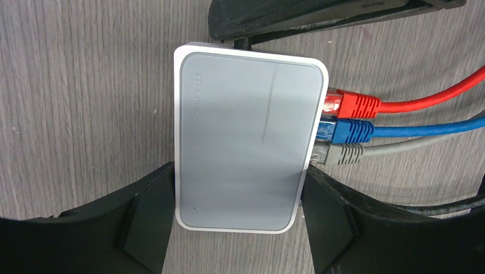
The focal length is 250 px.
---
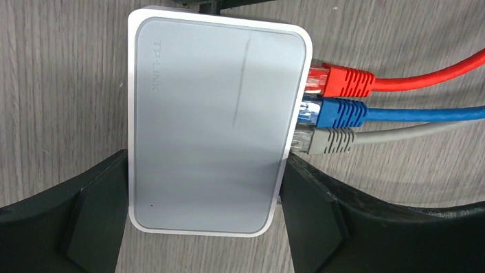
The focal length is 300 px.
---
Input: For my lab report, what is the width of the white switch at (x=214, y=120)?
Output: Around 2.7 inches, I'd say.
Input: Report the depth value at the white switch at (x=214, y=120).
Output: It's about 4.8 inches away.
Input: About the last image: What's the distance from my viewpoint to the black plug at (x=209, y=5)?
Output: 4.4 inches.
